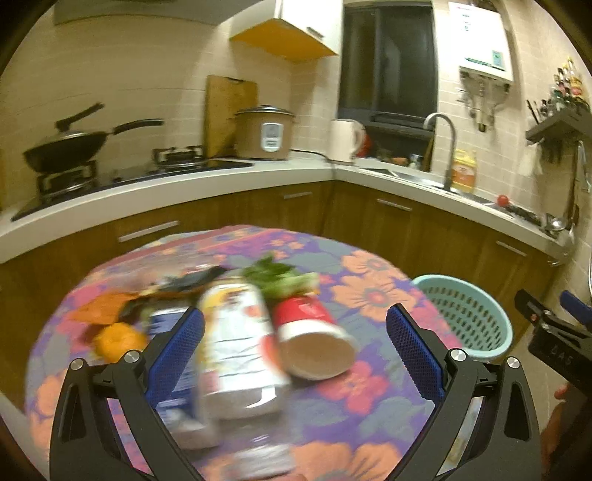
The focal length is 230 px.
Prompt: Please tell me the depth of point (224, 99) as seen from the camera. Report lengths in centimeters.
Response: 95.1

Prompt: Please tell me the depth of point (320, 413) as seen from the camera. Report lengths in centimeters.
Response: 15.8

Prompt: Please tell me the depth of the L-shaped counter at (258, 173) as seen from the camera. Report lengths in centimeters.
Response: 60.9

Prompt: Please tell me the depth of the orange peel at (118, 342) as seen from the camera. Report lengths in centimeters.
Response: 15.7

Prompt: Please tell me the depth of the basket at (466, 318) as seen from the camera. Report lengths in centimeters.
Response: 44.6

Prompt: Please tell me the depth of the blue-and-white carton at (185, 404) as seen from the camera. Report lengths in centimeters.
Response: 14.5

